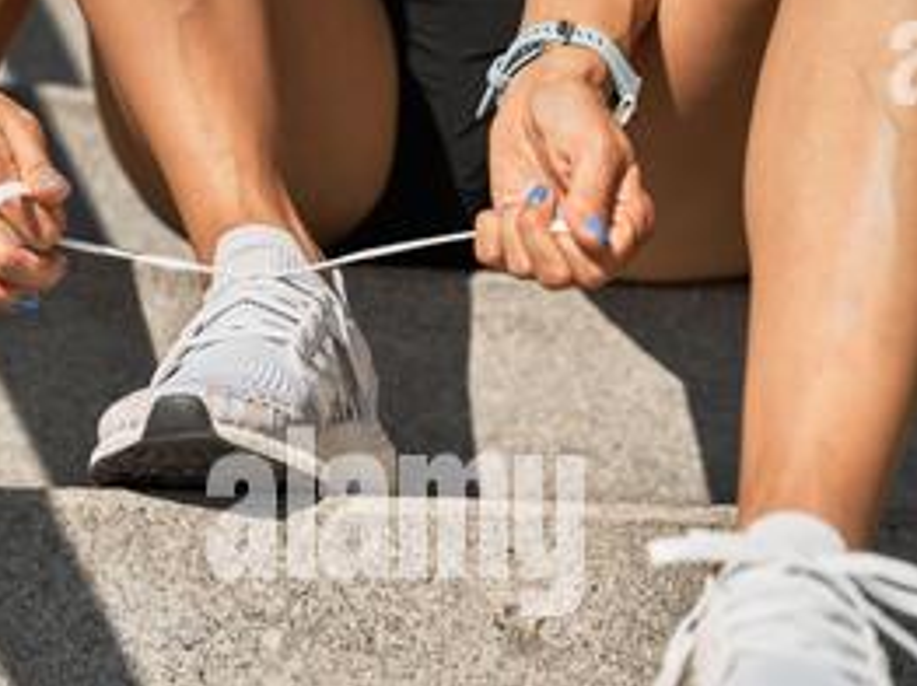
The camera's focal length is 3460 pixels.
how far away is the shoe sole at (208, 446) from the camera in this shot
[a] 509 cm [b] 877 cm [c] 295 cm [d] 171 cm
[d] 171 cm
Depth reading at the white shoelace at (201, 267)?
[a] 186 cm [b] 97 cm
[a] 186 cm
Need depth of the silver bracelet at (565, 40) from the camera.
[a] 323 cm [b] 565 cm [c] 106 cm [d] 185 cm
[d] 185 cm
